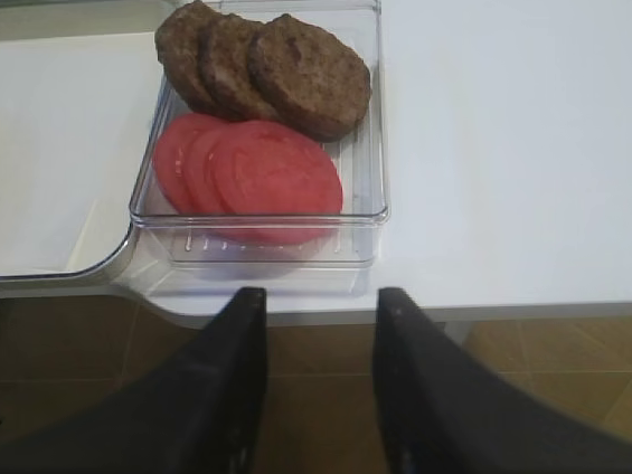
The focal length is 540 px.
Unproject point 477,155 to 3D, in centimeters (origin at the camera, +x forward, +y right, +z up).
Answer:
(35.7, 10.6, 5.3)

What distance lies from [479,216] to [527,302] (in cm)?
6.0

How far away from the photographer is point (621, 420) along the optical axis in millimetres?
1034

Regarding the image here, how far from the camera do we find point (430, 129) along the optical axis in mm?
371

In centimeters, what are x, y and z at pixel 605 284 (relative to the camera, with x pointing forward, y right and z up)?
(30.6, 16.2, -2.6)

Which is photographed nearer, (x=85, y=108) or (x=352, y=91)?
(x=352, y=91)

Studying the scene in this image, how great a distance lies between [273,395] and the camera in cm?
107.5

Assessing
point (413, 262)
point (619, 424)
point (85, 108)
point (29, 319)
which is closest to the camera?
point (413, 262)

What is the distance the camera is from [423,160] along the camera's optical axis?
35.7 centimetres

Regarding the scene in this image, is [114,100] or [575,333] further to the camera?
[575,333]

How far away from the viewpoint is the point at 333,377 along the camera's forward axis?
1096 millimetres

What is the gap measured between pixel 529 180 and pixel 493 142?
0.037m

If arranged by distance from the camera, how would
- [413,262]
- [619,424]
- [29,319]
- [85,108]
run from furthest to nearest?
[29,319] → [619,424] → [85,108] → [413,262]

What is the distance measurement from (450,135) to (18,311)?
1153 millimetres

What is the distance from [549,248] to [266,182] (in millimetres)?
169

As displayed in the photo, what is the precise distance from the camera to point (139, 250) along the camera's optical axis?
315mm

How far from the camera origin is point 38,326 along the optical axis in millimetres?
1198

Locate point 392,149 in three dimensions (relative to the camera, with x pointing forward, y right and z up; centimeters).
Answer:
(36.3, 5.1, 5.9)

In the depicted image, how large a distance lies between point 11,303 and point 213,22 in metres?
1.106

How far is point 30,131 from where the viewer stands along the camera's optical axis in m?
0.386

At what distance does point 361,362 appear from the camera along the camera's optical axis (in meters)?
1.106

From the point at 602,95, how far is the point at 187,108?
0.290 metres

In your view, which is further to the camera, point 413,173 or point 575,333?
point 575,333
